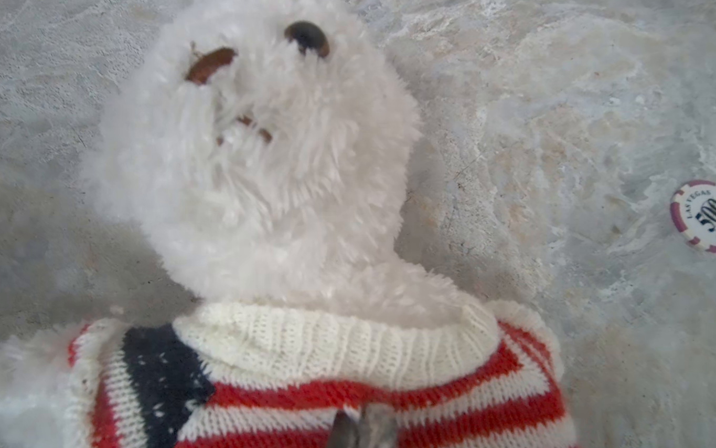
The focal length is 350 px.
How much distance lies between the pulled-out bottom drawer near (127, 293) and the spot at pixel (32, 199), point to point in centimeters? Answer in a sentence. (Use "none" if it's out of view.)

none

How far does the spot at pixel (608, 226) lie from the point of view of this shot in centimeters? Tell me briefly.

About 20.5 centimeters.

